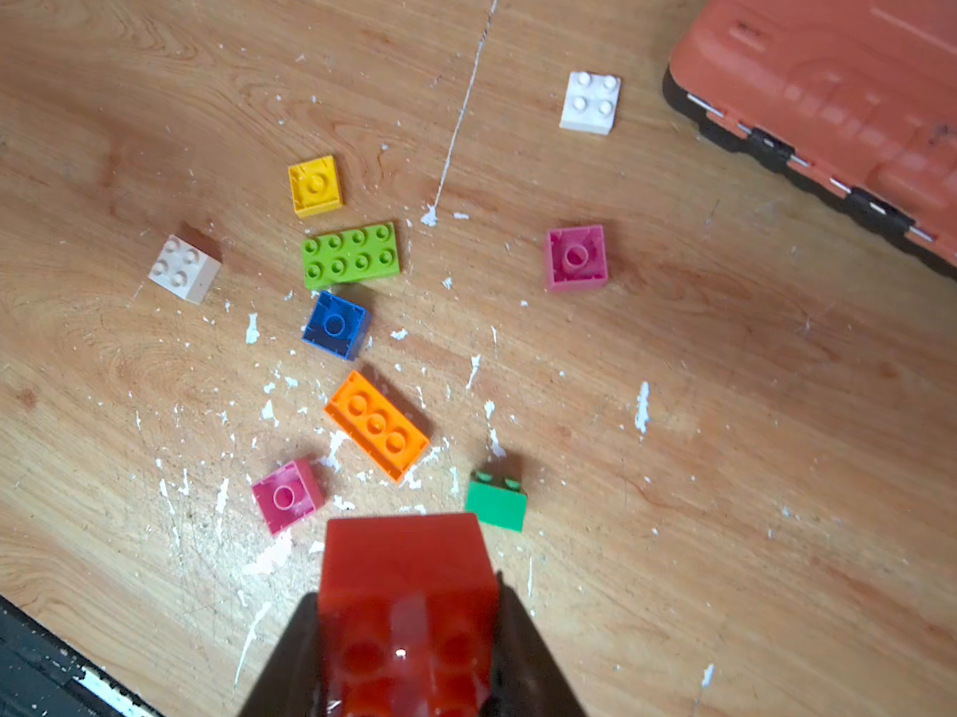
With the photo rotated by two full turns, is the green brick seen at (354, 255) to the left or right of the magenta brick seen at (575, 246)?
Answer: left
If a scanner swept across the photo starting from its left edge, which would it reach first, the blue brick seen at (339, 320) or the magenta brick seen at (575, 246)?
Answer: the blue brick
